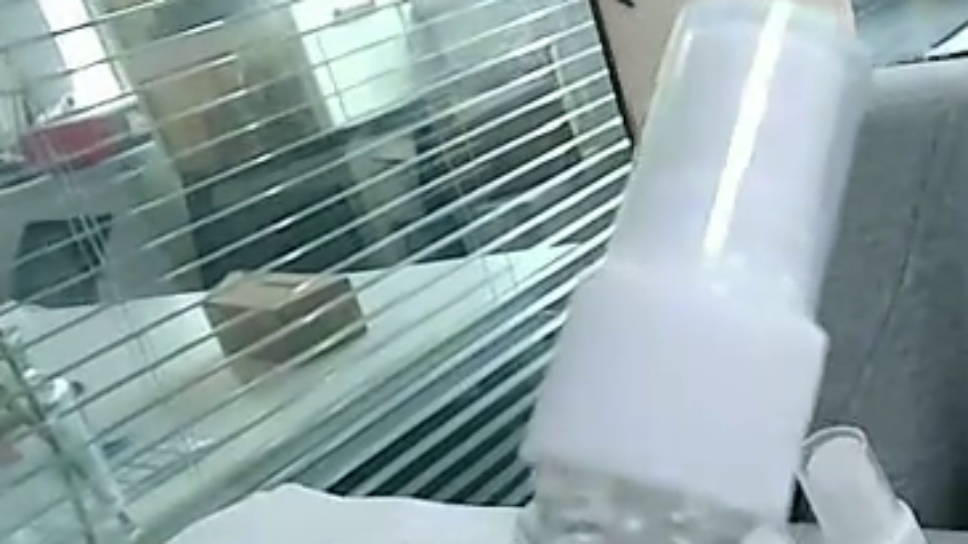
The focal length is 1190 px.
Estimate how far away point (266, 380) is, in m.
0.967
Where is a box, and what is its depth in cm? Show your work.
Location: (271, 317)
Endpoints: (271, 275), (301, 360)
Apparent size = sqrt((301 - 271)^2 + (360 - 275)^2) = 90 px
True size ≈ 7.3 cm
Distance from the camera = focal length * true size / apparent size = 1190 * 7.3 / 90 = 96.5 cm
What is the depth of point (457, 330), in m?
1.116
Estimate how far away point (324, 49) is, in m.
1.002
